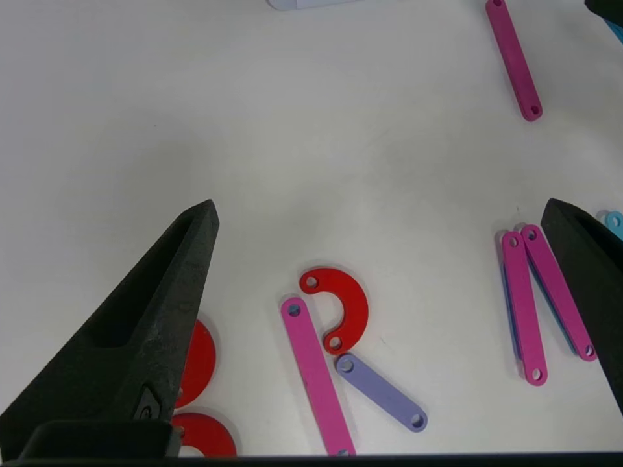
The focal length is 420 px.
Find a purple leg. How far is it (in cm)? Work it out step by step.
Location: (383, 392)
Endpoints: (337, 357), (425, 426)
Apparent size = √((425 - 337)² + (426 - 357)²) = 112 px
Actual size ≈ 8.9 cm
Depth = focal length × actual size / apparent size = 420 × 8.9 / 112 = 33.4 cm
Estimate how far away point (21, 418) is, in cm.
6.4
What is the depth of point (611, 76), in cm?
43.2
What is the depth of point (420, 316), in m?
0.347
